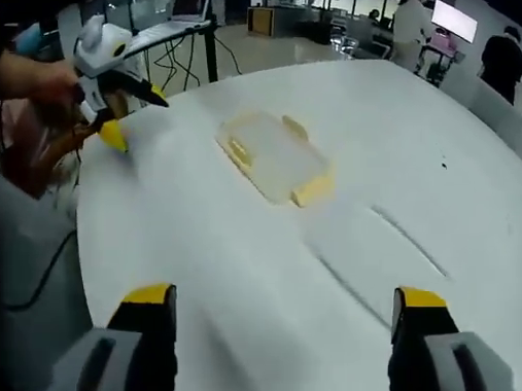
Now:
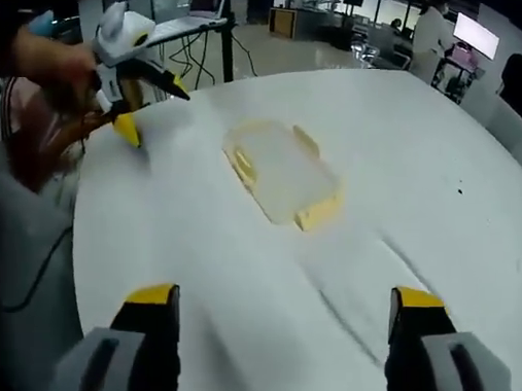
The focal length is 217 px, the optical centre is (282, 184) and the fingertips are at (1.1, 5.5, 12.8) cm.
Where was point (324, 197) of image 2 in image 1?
[316, 177]
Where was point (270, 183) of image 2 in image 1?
[265, 168]
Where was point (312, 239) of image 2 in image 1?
[308, 213]
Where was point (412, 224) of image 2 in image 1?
[402, 197]
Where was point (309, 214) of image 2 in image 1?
[304, 192]
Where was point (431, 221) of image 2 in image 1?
[420, 194]
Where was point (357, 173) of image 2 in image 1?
[346, 154]
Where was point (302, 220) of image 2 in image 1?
[298, 198]
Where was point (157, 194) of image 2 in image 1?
[150, 194]
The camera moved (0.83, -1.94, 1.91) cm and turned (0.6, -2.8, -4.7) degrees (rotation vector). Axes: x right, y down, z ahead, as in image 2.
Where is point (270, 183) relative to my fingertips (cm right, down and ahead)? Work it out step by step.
Match in image 1: (265, 168)
Lens distortion: small
With the camera's turn undone = (265, 168) rotated by (-0.6, 2.8, 4.7) degrees = (277, 169)
Disparity in y = 169 − 183 = -14 px
Pixels from centre = 169 − 184 = -15 px
Depth = (focal length × move down − pixels from centre × move ahead) / disparity = (217 × (-1.94) − (-15) × 1.91) / (-14) = (-420.98 − (-28.65)) / (-14) = -392.33 / (-14) = 28.0 cm
Right of the camera = (x − centre x) × depth / focal length = (270 − 282) × 28.0 / 217 = -1.5 cm
Down from the camera = (y − centre y) × depth / focal length = (183 − 184) × 28.0 / 217 = -0.1 cm
From the fingertips = (right, down, depth) − fingertips = (-1.5, -0.1, 28.0) − (1.1, 5.5, 12.8) = (-2.6, -5.6, 15.2) cm
Is that point where the fingertips would close? no
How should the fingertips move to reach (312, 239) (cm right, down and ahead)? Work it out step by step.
Match in image 1: (308, 213)
Lens distortion: small
With the camera's turn undone = (308, 213) rotated by (-0.6, 2.8, 4.7) degrees = (316, 218)
Disparity in y = 218 − 239 = -21 px
Pixels from centre = 218 − 184 = 34 px
Depth = (focal length × move down − pixels from centre × move ahead) / disparity = (217 × (-1.94) − 34 × 1.91) / (-21) = (-420.98 − 64.94) / (-21) = -485.92 / (-21) = 23.1 cm
Right of the camera ≈ 3.3 cm
Down from the camera ≈ 6.0 cm
From the fingertips = (right, down, depth) − fingertips = (3.3, 6.0, 23.1) − (1.1, 5.5, 12.8) = (2.2, 0.5, 10.3) cm
Is that point where the fingertips would close? no
